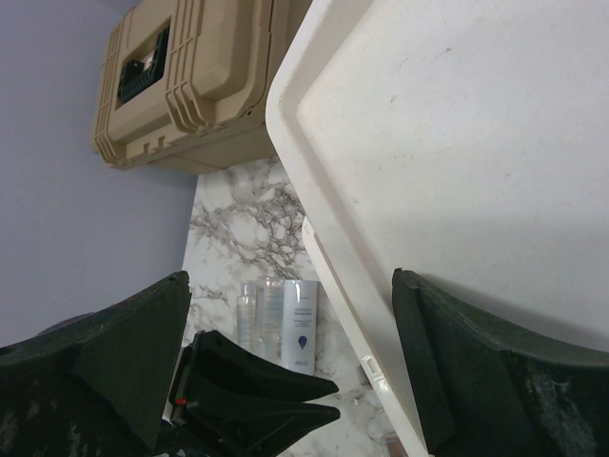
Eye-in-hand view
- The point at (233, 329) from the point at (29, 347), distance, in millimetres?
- Roughly 578 millimetres.
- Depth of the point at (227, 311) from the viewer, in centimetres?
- Somewhere near 65.2 centimetres.
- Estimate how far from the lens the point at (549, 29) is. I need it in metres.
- About 0.122 metres.
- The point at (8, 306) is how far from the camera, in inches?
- 25.0 inches, roughly.
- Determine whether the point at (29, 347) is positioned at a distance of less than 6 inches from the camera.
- Yes
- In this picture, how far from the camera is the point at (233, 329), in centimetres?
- Estimated at 63.3 centimetres.
